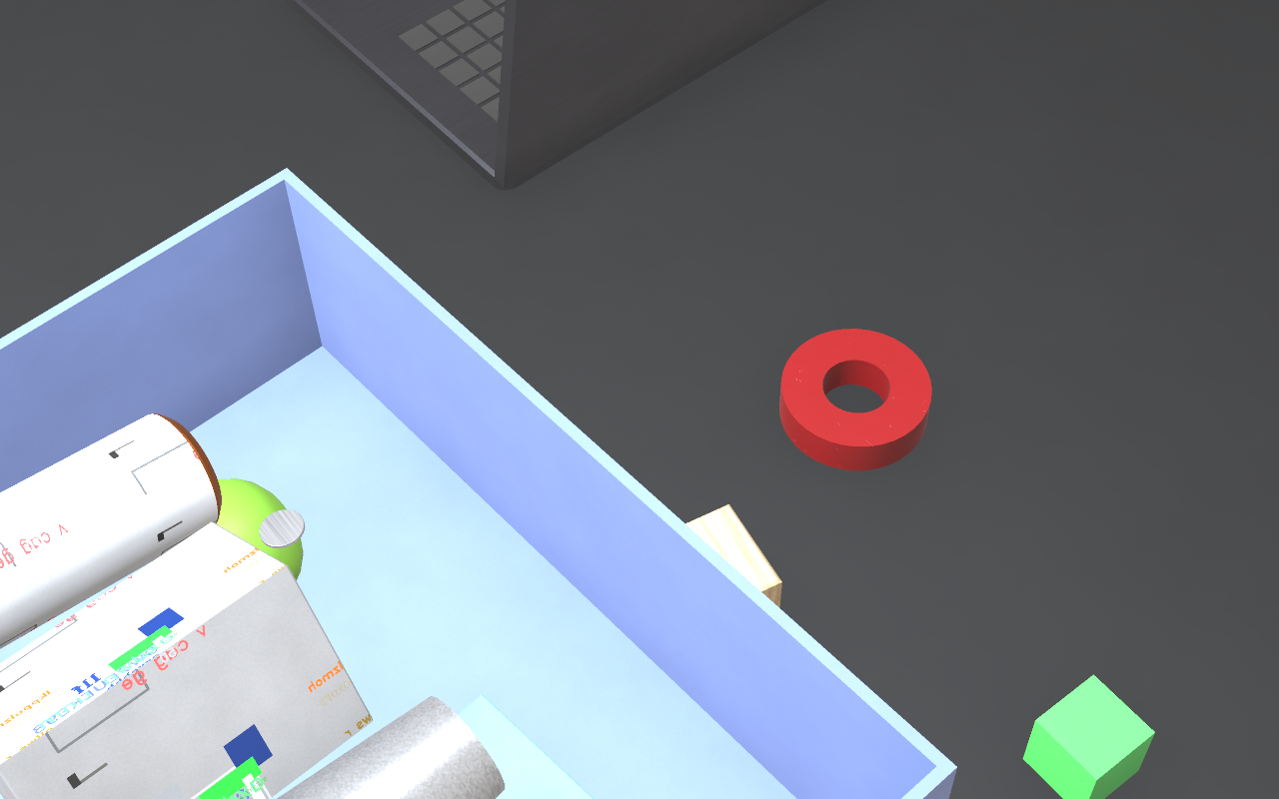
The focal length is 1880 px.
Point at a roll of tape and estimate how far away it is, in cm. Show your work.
Position in the image: (853, 430)
Edges: (781, 390), (929, 408)
Apparent size = sqrt((929 - 781)^2 + (408 - 390)^2) = 149 px
Physical size: about 7.0 cm
Distance = focal length * physical size / apparent size = 1880 * 7.0 / 149 = 88.3 cm
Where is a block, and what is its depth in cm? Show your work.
Position in the image: (1088, 743)
Edges: (1049, 783), (1125, 705)
Apparent size = sqrt((1125 - 1049)^2 + (783 - 705)^2) = 109 px
Physical size: about 4.5 cm
Distance = focal length * physical size / apparent size = 1880 * 4.5 / 109 = 77.6 cm
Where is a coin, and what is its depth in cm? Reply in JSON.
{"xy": [282, 528], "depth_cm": 79.1}
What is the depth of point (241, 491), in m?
0.803
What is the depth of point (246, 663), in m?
0.678
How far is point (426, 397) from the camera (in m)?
0.853
